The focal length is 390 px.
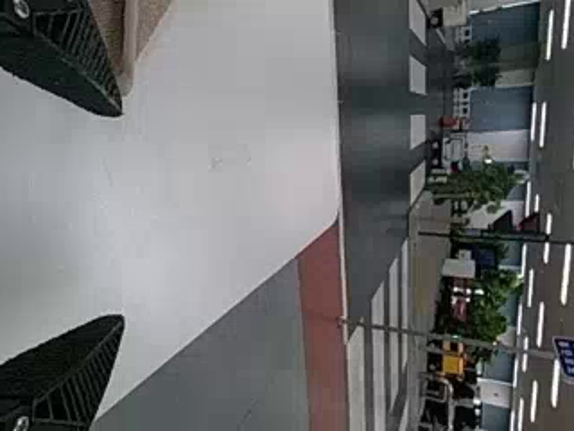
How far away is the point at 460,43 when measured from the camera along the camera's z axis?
12318 millimetres

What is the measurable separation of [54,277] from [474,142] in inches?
580.88

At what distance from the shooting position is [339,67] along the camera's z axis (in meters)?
3.17

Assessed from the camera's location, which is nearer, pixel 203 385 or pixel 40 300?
pixel 40 300

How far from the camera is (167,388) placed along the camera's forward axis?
1489mm

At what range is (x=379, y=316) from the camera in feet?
15.34

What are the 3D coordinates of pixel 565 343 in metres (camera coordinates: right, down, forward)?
(1.933, 0.890, 2.726)

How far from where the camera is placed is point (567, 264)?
7.70 m

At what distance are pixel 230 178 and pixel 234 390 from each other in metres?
1.80

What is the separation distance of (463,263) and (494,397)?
6019mm

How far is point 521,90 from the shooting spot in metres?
12.33

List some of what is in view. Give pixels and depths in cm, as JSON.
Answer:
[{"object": "towel", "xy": [153, 22], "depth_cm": 26.3}]

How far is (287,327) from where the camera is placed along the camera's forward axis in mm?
2426

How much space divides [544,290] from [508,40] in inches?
290.47

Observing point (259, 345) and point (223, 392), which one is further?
point (259, 345)

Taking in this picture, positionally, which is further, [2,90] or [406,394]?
[406,394]

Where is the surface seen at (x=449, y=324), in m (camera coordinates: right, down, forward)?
(4.135, 2.769, 10.009)

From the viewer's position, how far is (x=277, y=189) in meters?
0.45
